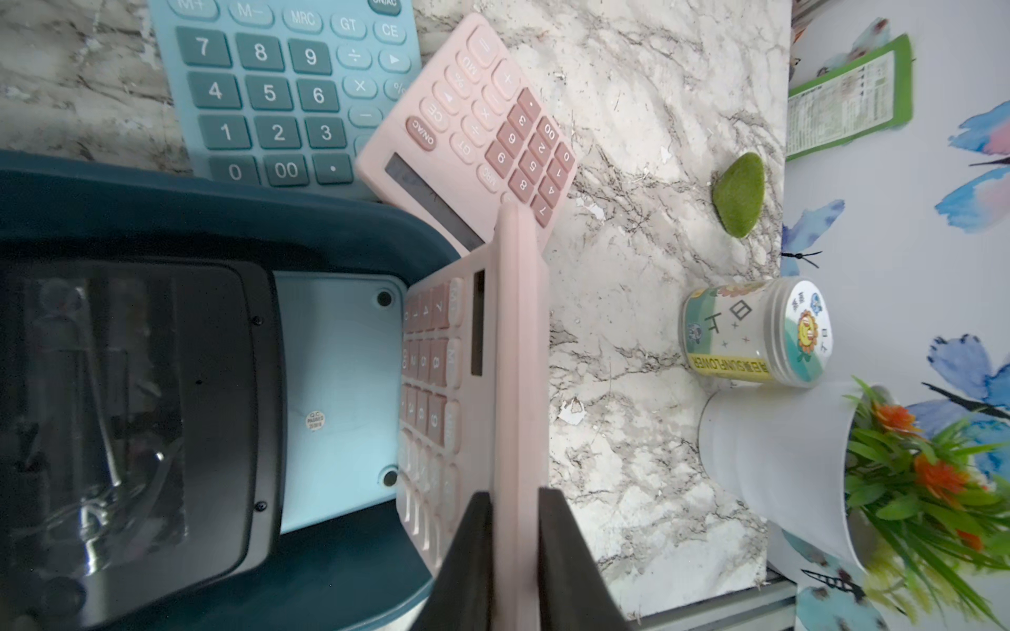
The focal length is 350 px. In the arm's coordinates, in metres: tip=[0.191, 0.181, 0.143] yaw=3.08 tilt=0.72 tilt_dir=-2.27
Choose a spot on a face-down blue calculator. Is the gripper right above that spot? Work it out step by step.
Face-down blue calculator: at (337, 382)
Spot straight below the gripper: (509, 514)
Offset right in the picture ≈ -0.040 m
Offset up in the picture ≈ 0.025 m
Picture right, in the arm's axes = (cos(yaw), sin(yaw)) = (cos(3.08), sin(3.08)) = (-0.998, 0.062)
Picture up, in the arm's axes = (-sin(yaw), cos(yaw)) = (-0.062, -0.998)
Move = offset right · picture right + offset up · picture up = -0.040 · (-0.998, 0.062) + 0.025 · (-0.062, -0.998) = (0.038, -0.027) m
Target = tip + move = (0.191, 0.181) + (0.038, -0.027) = (0.229, 0.154) m
Length of the move = √(0.038² + (-0.027)²) = 0.047 m
Lined up (within 0.02 m)? 0.047 ≥ 0.02, so no
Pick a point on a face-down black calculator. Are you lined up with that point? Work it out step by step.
Face-down black calculator: at (138, 408)
Spot straight below the gripper: (509, 514)
Offset right in the picture ≈ -0.102 m
Offset up in the picture ≈ 0.022 m
Picture right, in the arm's axes = (cos(yaw), sin(yaw)) = (cos(3.08), sin(3.08)) = (-0.998, 0.062)
Picture up, in the arm's axes = (-sin(yaw), cos(yaw)) = (-0.062, -0.998)
Move = offset right · picture right + offset up · picture up = -0.102 · (-0.998, 0.062) + 0.022 · (-0.062, -0.998) = (0.100, -0.028) m
Target = tip + move = (0.191, 0.181) + (0.100, -0.028) = (0.291, 0.153) m
Length of the move = √(0.100² + (-0.028)²) = 0.104 m
Lined up (within 0.02 m)? 0.104 ≥ 0.02, so no
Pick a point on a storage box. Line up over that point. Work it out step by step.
Storage box: at (164, 214)
Spot straight below the gripper: (509, 514)
Offset right in the picture ≈ -0.101 m
Offset up in the picture ≈ 0.086 m
Picture right, in the arm's axes = (cos(yaw), sin(yaw)) = (cos(3.08), sin(3.08)) = (-0.998, 0.062)
Picture up, in the arm's axes = (-sin(yaw), cos(yaw)) = (-0.062, -0.998)
Move = offset right · picture right + offset up · picture up = -0.101 · (-0.998, 0.062) + 0.086 · (-0.062, -0.998) = (0.095, -0.092) m
Target = tip + move = (0.191, 0.181) + (0.095, -0.092) = (0.286, 0.089) m
Length of the move = √(0.095² + (-0.092)²) = 0.132 m
Already lined up (within 0.02 m)? 0.132 ≥ 0.02, so no
